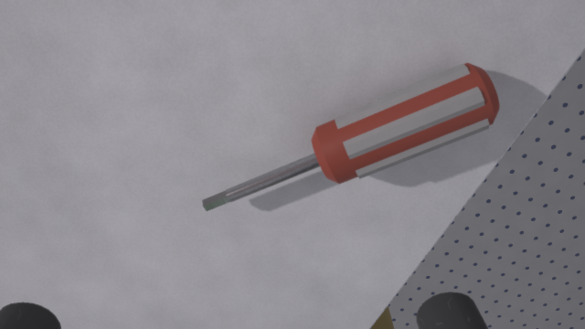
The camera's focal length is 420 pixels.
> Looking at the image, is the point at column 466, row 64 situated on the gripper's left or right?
Right.
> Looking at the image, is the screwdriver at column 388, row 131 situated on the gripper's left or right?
Right.
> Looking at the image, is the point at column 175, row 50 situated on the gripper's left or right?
Left.
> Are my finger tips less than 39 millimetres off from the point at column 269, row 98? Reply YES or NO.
NO.
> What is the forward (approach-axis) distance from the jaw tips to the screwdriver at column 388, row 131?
2.0 inches.
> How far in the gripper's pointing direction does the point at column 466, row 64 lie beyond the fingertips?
2.4 inches.
